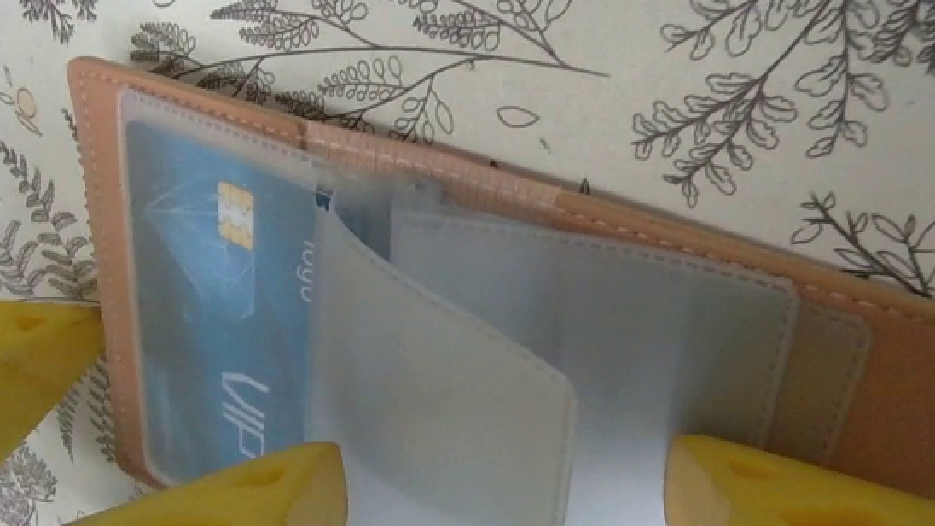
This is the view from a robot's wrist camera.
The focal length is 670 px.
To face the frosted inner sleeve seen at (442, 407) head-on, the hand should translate 0.9 cm to the left and 0.4 cm up.
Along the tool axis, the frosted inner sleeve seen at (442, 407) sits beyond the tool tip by 0.9 cm.
